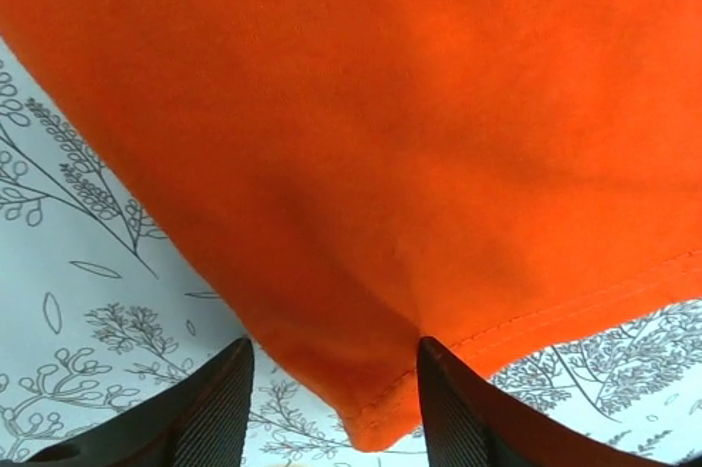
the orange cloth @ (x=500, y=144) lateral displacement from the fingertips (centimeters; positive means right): 3
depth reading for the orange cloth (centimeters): 11
